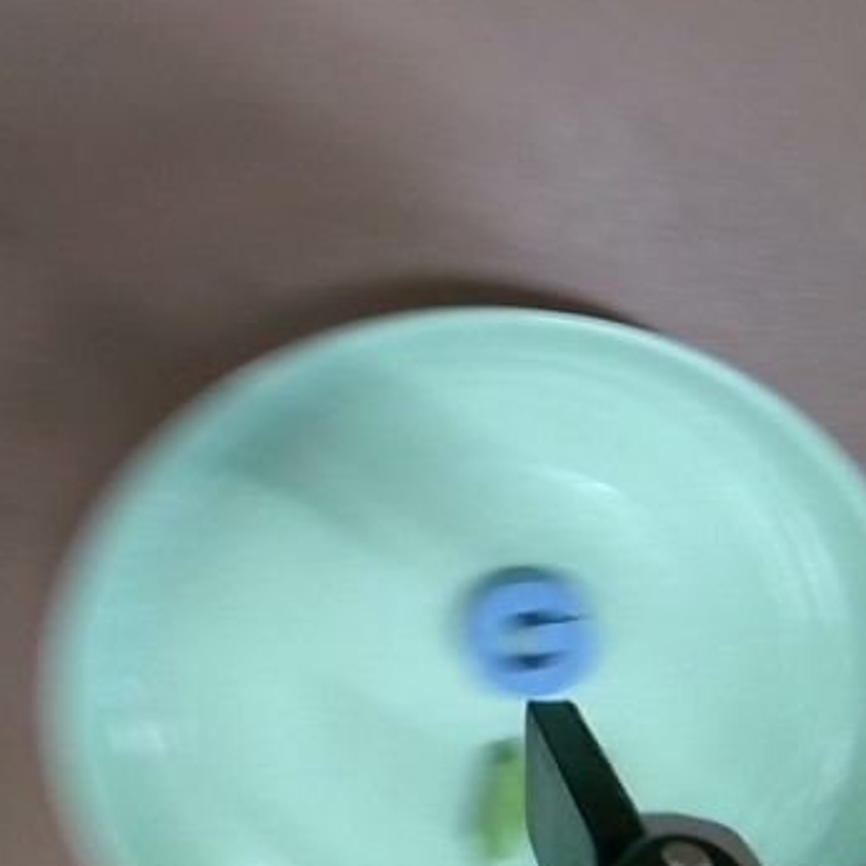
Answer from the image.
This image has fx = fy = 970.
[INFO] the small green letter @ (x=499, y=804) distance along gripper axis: 7 cm
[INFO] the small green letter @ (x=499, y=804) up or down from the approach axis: Down
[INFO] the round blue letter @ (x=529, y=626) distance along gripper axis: 6 cm
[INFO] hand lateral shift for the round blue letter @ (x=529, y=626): 7 cm to the right
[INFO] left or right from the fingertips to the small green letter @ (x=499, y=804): Right
